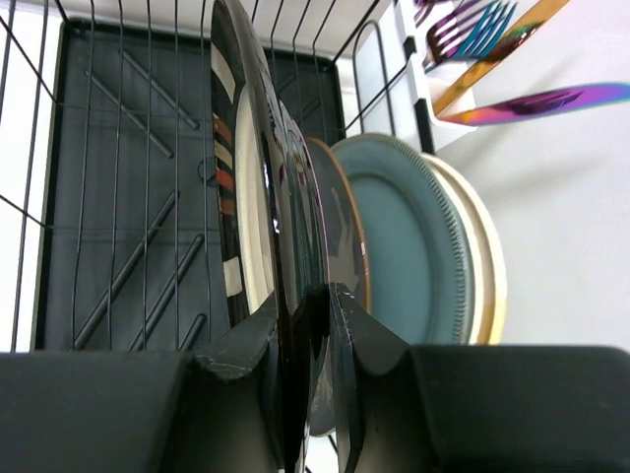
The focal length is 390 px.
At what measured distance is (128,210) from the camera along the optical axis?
0.372 m

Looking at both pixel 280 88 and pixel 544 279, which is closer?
pixel 544 279

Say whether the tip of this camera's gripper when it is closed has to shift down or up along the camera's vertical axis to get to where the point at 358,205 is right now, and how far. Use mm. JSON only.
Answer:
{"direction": "up", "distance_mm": 44}

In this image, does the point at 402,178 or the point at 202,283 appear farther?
the point at 202,283

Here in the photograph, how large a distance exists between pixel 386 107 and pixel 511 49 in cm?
11.2

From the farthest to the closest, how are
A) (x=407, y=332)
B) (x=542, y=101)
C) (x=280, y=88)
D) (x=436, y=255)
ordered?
(x=280, y=88) → (x=542, y=101) → (x=407, y=332) → (x=436, y=255)

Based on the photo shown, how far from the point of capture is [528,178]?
0.414 meters

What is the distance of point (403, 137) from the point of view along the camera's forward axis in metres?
0.346

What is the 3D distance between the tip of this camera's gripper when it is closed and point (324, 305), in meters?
0.008

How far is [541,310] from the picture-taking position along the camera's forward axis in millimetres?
400

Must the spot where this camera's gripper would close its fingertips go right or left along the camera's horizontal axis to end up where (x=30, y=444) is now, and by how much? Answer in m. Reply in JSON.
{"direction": "left", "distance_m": 0.021}

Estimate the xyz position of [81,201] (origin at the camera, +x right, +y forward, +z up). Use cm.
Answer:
(-21.2, 35.4, 3.1)

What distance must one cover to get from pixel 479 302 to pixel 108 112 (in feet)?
1.239

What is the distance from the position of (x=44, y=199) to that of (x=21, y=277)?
0.228 ft

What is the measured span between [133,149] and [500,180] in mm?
403

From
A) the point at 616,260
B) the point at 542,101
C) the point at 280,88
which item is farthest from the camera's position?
the point at 280,88

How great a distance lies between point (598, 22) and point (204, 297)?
1.454 feet

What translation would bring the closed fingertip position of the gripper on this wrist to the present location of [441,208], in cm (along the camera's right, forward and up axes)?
(7.4, 7.1, 3.6)

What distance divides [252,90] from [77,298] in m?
0.301

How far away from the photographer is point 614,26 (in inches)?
13.13

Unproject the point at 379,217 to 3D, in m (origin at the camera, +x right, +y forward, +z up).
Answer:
(0.049, 0.282, 0.013)

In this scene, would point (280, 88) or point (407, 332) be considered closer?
point (407, 332)

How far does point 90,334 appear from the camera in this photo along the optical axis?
1.089 feet

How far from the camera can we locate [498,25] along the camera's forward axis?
245mm

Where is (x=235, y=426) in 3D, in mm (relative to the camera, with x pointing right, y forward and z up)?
(-11, 54, -27)

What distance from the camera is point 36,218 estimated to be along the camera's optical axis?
342mm

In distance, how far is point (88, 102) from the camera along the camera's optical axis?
14.65 inches
